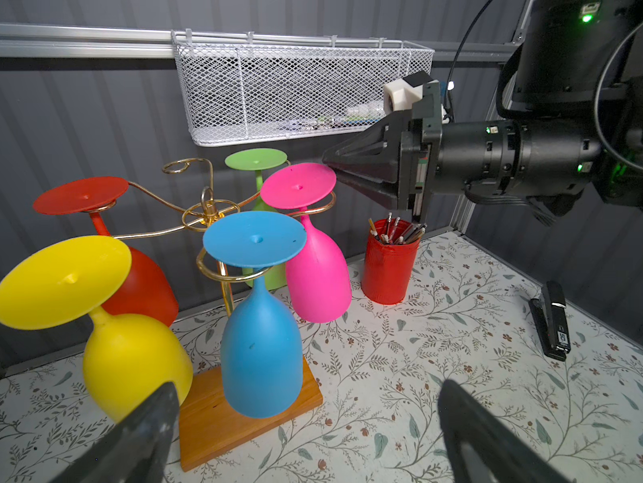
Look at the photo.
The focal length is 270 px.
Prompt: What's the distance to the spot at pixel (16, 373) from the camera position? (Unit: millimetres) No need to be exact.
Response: Close to 453 millimeters.

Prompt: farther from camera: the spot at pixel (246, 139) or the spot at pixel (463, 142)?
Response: My answer is the spot at pixel (246, 139).

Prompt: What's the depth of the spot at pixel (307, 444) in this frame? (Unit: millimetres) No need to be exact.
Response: Close to 397 millimeters.

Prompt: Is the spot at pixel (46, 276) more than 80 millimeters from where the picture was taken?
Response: yes

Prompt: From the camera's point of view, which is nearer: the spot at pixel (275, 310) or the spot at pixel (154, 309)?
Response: Looks like the spot at pixel (275, 310).

